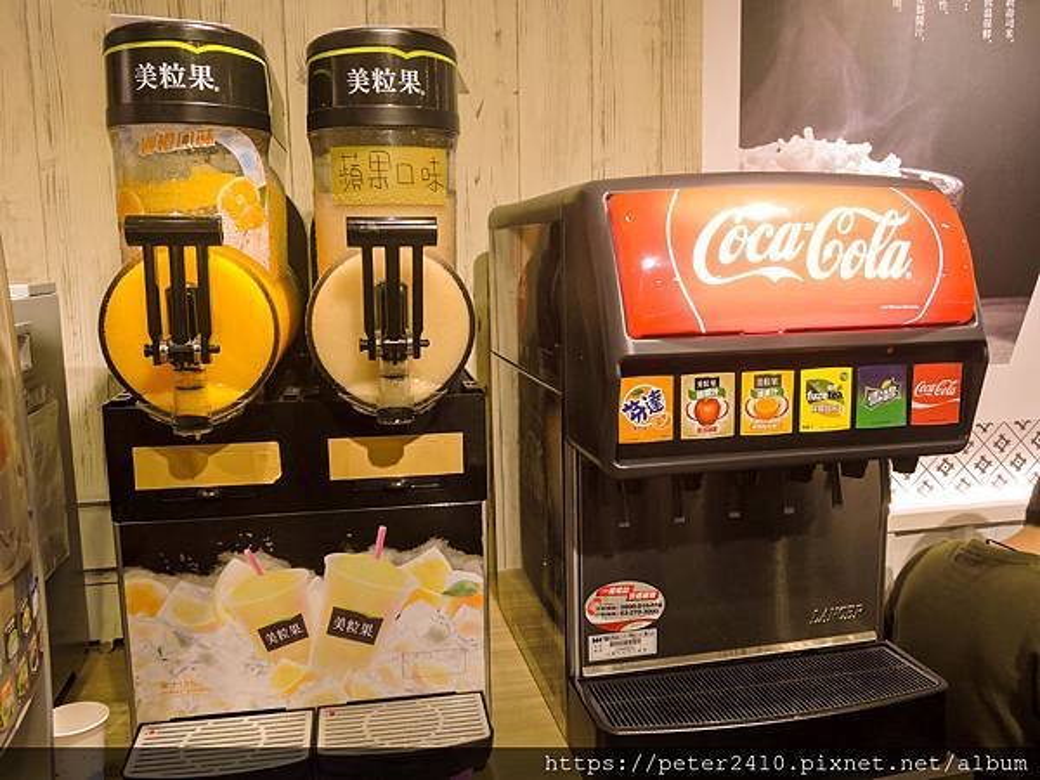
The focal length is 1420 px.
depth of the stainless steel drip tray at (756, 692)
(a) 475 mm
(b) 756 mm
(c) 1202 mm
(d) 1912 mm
(d) 1912 mm
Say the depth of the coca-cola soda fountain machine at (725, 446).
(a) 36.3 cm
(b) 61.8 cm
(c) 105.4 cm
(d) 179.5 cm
(d) 179.5 cm
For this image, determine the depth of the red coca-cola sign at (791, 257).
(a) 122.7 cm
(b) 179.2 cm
(b) 179.2 cm
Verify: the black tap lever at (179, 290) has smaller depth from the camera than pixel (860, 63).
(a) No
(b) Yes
(b) Yes
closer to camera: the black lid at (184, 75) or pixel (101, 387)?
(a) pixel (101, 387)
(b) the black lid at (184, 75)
(b) the black lid at (184, 75)
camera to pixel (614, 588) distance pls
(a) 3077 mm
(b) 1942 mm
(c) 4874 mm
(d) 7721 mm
(b) 1942 mm
